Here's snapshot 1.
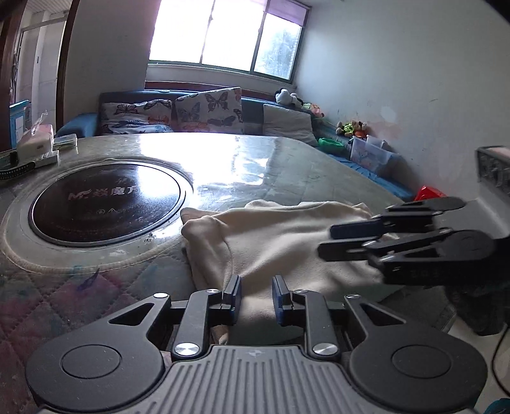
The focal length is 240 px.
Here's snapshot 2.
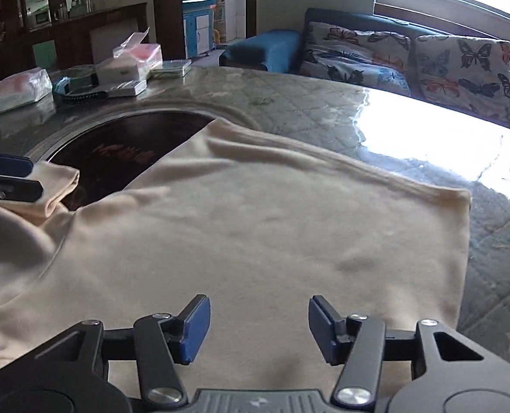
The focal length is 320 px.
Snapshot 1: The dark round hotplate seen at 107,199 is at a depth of 0.26 m.
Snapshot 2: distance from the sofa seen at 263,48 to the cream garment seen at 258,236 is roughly 1.32 m
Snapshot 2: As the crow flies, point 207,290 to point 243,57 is 1.33 m.
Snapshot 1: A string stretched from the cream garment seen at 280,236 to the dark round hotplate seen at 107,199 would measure 0.23 m.
